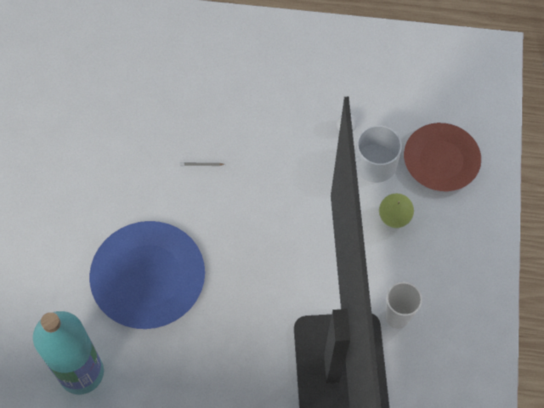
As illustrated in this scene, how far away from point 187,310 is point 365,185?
455 mm

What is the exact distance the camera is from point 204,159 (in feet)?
7.005

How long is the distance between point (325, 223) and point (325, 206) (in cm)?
4.0

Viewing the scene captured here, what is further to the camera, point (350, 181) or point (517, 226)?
point (517, 226)

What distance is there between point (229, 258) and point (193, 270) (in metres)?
0.077

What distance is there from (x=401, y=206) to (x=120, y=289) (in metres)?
0.582

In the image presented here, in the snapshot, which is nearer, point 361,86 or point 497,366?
point 497,366

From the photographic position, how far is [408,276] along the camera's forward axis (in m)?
2.027

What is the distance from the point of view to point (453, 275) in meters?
2.029

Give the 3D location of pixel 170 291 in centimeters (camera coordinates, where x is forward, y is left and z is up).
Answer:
(200.6, 20.1, -17.4)

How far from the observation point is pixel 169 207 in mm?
2088

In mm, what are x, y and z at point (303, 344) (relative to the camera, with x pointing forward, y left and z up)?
(1957, -62, -271)

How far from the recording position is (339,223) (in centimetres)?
178.0

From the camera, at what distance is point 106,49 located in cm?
224.8

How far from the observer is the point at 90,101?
219.2 centimetres

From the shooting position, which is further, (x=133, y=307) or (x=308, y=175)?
(x=308, y=175)

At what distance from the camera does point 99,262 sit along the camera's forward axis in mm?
2023
